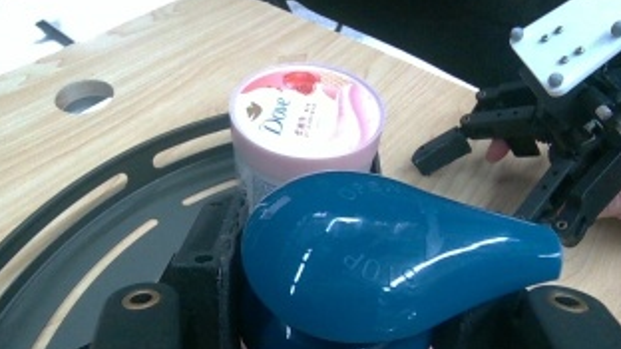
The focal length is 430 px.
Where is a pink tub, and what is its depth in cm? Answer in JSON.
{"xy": [305, 114], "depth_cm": 26.1}
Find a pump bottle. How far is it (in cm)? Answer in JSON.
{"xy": [365, 304], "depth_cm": 7.2}
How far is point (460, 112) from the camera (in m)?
0.39
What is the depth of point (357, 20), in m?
1.35
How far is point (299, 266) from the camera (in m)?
0.07
